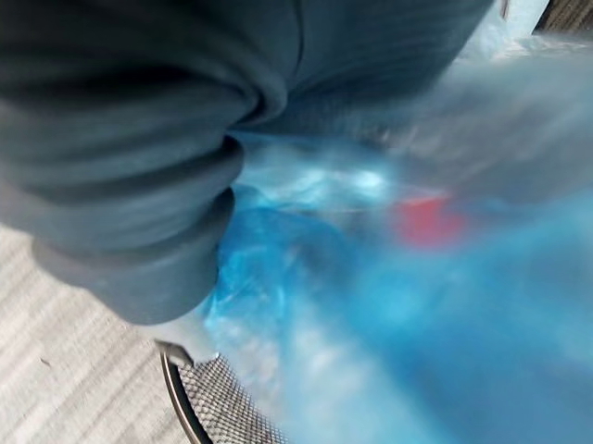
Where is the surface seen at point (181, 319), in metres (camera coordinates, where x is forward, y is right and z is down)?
(0.089, -0.034, 0.027)

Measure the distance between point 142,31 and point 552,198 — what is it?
0.18 metres

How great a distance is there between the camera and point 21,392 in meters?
0.49

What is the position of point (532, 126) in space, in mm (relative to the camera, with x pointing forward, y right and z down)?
(137, 120, -53)

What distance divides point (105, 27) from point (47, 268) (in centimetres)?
5.7

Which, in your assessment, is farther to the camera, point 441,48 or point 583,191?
point 583,191

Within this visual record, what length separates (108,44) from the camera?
0.03 m

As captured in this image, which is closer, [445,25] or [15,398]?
[445,25]

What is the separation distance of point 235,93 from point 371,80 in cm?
4.6

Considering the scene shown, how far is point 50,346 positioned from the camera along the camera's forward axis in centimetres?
51.3

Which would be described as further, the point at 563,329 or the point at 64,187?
the point at 563,329

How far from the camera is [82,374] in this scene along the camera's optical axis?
46.5 cm

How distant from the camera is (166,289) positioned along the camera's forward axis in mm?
74

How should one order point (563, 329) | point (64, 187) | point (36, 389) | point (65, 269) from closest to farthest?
point (64, 187) → point (65, 269) → point (563, 329) → point (36, 389)

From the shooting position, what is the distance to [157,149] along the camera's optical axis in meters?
0.04

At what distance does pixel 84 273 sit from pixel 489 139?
170 millimetres

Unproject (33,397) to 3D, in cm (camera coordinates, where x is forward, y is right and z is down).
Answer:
(47.9, -44.3, 28.5)

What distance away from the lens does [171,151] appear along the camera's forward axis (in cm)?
4.5

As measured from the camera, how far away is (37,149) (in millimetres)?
36

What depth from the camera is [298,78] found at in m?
0.06

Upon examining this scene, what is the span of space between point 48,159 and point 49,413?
2.079 ft

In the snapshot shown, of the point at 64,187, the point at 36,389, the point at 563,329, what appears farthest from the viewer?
the point at 36,389

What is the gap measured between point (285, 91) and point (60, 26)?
0.04 m
